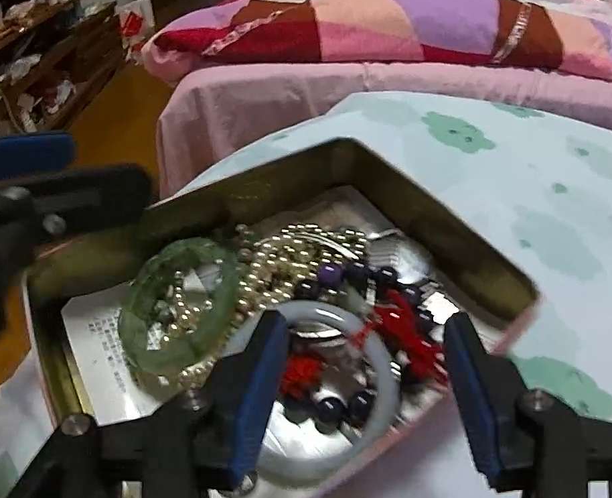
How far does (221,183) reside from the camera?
0.672 feet

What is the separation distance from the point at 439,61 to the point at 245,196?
27.35 inches

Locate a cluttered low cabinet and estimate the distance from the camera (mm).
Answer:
(31,62), 1294 mm

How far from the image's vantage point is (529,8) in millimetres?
734

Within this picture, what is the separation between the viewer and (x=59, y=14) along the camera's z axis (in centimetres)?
141.9

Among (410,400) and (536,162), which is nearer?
(410,400)

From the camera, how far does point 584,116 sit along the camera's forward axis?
72.0 cm

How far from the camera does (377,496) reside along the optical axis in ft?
0.476

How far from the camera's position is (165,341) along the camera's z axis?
0.582ft

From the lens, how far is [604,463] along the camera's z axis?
0.176ft

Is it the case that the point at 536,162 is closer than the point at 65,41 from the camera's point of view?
Yes

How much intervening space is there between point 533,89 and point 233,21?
0.657 meters

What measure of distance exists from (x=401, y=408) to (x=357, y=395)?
2.0 centimetres

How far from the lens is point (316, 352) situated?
6.84 inches

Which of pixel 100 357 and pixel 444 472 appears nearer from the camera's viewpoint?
pixel 444 472

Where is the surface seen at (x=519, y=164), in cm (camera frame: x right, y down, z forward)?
(16.2, -6.3, 27.8)

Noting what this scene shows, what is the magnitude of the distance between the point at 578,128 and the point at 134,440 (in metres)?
0.398

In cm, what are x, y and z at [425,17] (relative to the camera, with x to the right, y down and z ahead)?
(23.4, -47.2, 71.7)
